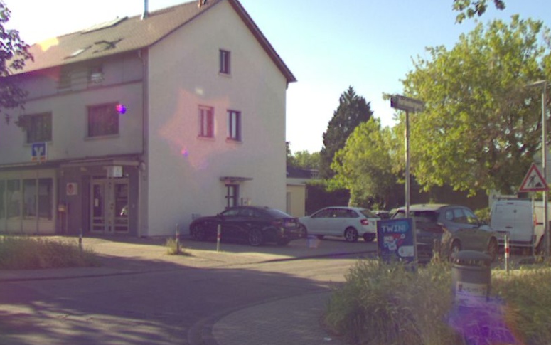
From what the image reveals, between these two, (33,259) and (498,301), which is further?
(33,259)

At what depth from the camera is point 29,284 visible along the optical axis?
14.2 meters

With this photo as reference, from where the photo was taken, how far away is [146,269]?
1766 centimetres

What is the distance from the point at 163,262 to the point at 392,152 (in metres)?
33.1

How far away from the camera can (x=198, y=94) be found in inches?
1177

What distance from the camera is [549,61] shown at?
3900 cm

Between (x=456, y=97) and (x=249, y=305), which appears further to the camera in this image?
(x=456, y=97)

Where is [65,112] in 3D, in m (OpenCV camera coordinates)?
(-9.25, -2.53, 30.83)

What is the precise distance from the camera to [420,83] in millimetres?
42768

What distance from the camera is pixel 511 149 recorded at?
4162cm

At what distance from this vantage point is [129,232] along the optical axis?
2785cm

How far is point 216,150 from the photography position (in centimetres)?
3064

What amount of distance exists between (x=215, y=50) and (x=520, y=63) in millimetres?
19270

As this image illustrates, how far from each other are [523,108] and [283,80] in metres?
17.5

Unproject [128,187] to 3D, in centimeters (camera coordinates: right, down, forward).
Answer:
(-587, 57, 2802)

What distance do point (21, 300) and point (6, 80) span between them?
32.5 feet

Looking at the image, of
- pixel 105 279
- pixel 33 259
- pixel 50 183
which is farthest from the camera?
pixel 50 183

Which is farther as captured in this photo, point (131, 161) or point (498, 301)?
point (131, 161)

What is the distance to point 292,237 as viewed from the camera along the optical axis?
26.1 metres

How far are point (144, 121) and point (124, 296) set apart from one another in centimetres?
1646

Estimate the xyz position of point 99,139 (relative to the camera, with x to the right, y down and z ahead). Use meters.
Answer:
(-7.33, -1.33, 29.24)

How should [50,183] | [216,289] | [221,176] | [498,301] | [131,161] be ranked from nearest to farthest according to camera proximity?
[498,301], [216,289], [131,161], [221,176], [50,183]

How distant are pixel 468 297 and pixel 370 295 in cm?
167
